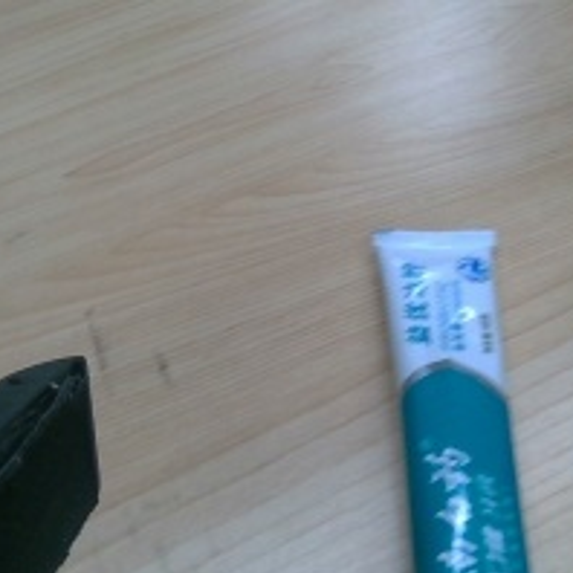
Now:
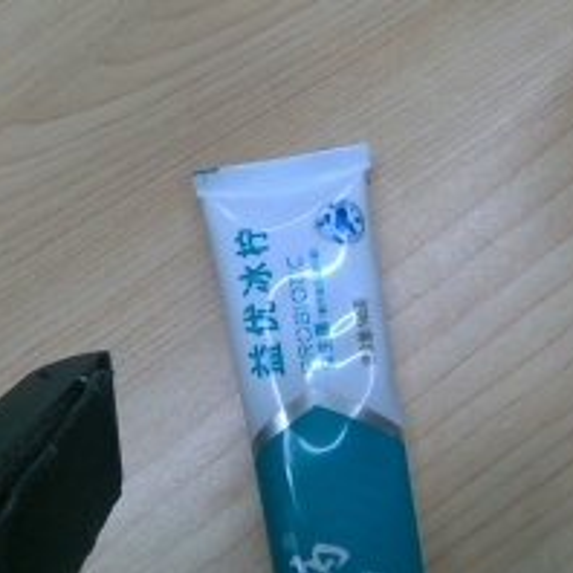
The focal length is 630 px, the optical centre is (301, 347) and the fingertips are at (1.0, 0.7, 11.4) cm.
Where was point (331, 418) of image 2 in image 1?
[459, 377]
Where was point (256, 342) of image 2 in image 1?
[411, 324]
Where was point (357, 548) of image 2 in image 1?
[476, 457]
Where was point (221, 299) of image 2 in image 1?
[384, 305]
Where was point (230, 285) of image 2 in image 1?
[394, 291]
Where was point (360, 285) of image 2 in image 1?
[485, 305]
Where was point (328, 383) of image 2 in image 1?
[459, 357]
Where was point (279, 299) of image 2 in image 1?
[429, 303]
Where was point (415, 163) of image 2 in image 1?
[522, 253]
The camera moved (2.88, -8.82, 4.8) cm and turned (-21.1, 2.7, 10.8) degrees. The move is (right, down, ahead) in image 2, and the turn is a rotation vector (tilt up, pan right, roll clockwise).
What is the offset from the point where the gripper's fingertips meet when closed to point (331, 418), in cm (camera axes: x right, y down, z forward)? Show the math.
Same point in image 1: (459, 377)
Lens distortion: small
Corrected for the turn = (459, 377) rotated by (21.1, -2.7, -10.8) degrees = (416, 110)
Disparity in y = 110 - 418 = -308 px
Pixels from centre = 110 - 347 = -237 px
Depth = (focal length * move down - pixels from centre * move ahead) / disparity = (630 * (-8.82) - (-237) * 4.8) / (-308) = (-5556.6 - (-1137.6)) / (-308) = -4419 / (-308) = 14.3 cm
Right of the camera = (x - centre x) * depth / focal length = (331 - 301) * 14.3 / 630 = 0.7 cm
Down from the camera = (y - centre y) * depth / focal length = (418 - 347) * 14.3 / 630 = 1.6 cm
From the fingertips = (right, down, depth) - fingertips = (0.7, 1.6, 14.3) - (1.0, 0.7, 11.4) = (-0.3, 0.9, 2.9) cm
Between the fingers? no
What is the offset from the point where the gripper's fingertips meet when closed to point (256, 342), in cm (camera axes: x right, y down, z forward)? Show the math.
Same point in image 1: (411, 324)
Lens distortion: small
Corrected for the turn = (411, 324) rotated by (21.1, -2.7, -10.8) degrees = (359, 60)
Disparity in y = 60 - 342 = -282 px
Pixels from centre = 60 - 347 = -287 px
Depth = (focal length * move down - pixels from centre * move ahead) / disparity = (630 * (-8.82) - (-287) * 4.8) / (-282) = (-5556.6 - (-1377.6)) / (-282) = -4179 / (-282) = 14.8 cm
Right of the camera = (x - centre x) * depth / focal length = (256 - 301) * 14.8 / 630 = -1.1 cm
Down from the camera = (y - centre y) * depth / focal length = (342 - 347) * 14.8 / 630 = -0.1 cm
From the fingertips = (right, down, depth) - fingertips = (-1.1, -0.1, 14.8) - (1.0, 0.7, 11.4) = (-2.1, -0.8, 3.4) cm
Between the fingers? no
